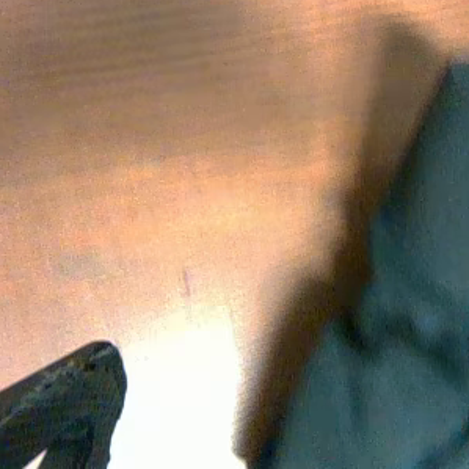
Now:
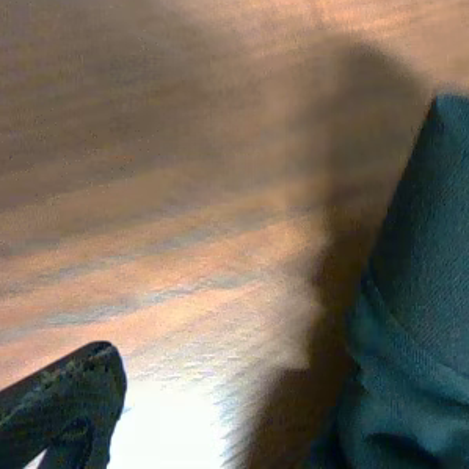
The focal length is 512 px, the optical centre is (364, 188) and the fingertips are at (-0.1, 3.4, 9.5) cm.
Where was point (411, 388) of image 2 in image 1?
[412, 284]
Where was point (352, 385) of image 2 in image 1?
[366, 281]
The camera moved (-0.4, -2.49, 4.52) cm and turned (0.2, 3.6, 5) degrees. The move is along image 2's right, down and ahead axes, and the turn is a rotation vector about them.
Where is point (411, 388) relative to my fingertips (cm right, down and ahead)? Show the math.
In image 1: (412, 284)
Lens distortion: small
With the camera's turn undone = (412, 284) rotated by (-0.2, -3.6, -5) degrees = (388, 282)
Shift in y = 282 - 388 = -106 px
Pixels from centre = 282 - 188 = 94 px
Depth = (focal length × move down - pixels from centre × move ahead) / shift = (512 × (-2.49) - 94 × 4.52) / (-106) = (-1274.88 - 424.88) / (-106) = -1699.76 / (-106) = 16.0 cm
Right of the camera = (x - centre x) × depth / focal length = (411 - 364) × 16.0 / 512 = 1.5 cm
Down from the camera = (y - centre y) × depth / focal length = (388 - 188) × 16.0 / 512 = 6.2 cm
From the fingertips = (right, down, depth) - fingertips = (1.5, 6.2, 16.0) - (-0.1, 3.4, 9.5) = (1.6, 2.8, 6.5) cm
Is that point where the fingertips would close? no
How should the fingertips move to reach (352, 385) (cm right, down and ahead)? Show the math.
In image 1: (366, 281)
Lens distortion: small
With the camera's turn undone = (366, 281) rotated by (-0.2, -3.6, -5) degrees = (342, 284)
Shift in y = 284 - 385 = -101 px
Pixels from centre = 284 - 188 = 96 px
Depth = (focal length × move down - pixels from centre × move ahead) / shift = (512 × (-2.49) - 96 × 4.52) / (-101) = (-1274.88 - 433.92) / (-101) = -1708.8 / (-101) = 16.9 cm
Right of the camera = (x - centre x) × depth / focal length = (352 - 364) × 16.9 / 512 = -0.4 cm
Down from the camera = (y - centre y) × depth / focal length = (385 - 188) × 16.9 / 512 = 6.5 cm
From the fingertips = (right, down, depth) - fingertips = (-0.4, 6.5, 16.9) - (-0.1, 3.4, 9.5) = (-0.3, 3.1, 7.4) cm
Is that point where the fingertips would close? no
